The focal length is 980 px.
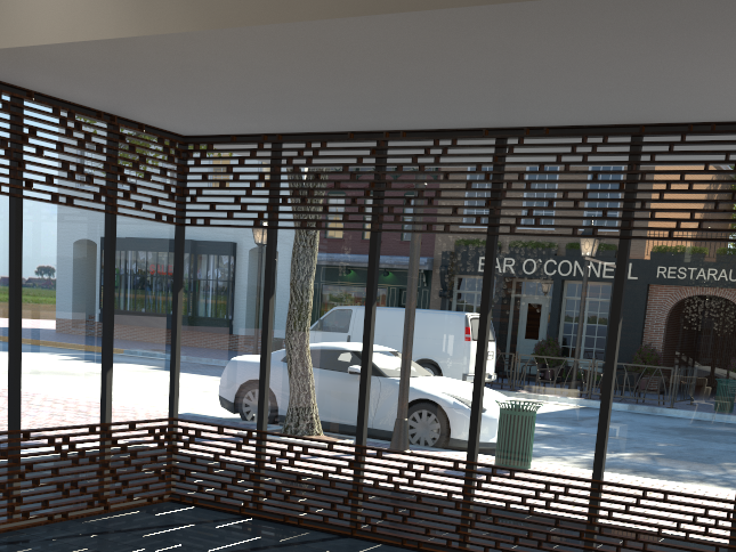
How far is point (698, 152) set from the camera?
5894mm

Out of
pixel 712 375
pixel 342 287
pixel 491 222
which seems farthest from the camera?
pixel 342 287

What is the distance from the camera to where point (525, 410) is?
6357 millimetres

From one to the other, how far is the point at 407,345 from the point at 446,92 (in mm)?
1826

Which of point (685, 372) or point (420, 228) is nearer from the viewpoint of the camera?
point (685, 372)

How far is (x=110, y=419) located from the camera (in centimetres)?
717

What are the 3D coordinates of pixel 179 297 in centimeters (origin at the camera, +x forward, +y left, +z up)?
(783, 147, -17)

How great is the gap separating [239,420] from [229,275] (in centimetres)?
109

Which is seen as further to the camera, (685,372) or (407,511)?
(407,511)

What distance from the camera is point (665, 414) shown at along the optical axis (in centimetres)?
591

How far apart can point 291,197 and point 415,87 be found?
74.9 inches

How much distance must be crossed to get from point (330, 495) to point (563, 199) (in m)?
2.58

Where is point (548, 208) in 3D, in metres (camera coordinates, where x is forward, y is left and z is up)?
(6.32, -1.12, 0.40)

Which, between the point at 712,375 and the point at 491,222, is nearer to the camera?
the point at 712,375

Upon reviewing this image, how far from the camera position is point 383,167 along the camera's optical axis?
7.00m

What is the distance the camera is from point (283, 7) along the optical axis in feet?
15.2

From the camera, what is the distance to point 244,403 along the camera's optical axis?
7471mm

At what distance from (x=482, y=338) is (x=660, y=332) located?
3.77 feet

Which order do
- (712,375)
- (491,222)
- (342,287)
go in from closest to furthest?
(712,375), (491,222), (342,287)

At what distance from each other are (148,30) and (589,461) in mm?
3508

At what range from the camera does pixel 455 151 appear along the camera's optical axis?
675 cm

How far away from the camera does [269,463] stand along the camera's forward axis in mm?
7228

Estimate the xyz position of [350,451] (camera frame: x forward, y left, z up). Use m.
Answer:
(6.98, 0.12, -1.24)
